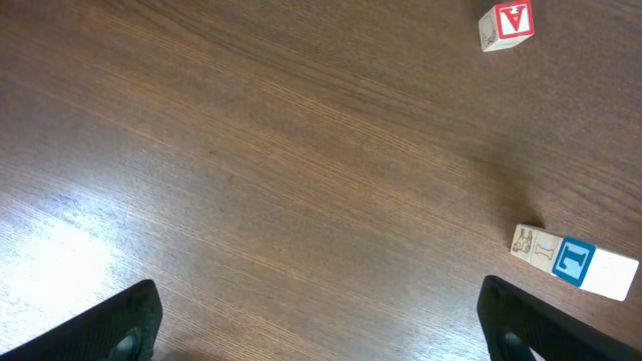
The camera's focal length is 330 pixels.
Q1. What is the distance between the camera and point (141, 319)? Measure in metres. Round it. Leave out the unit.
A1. 0.09

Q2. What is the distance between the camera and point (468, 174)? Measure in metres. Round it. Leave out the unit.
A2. 0.31

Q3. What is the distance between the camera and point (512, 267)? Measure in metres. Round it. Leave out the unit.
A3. 0.31

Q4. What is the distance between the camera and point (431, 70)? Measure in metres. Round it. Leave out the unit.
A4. 0.30

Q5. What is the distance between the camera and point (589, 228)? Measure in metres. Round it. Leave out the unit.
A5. 0.31

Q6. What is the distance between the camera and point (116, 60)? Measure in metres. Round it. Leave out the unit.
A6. 0.31

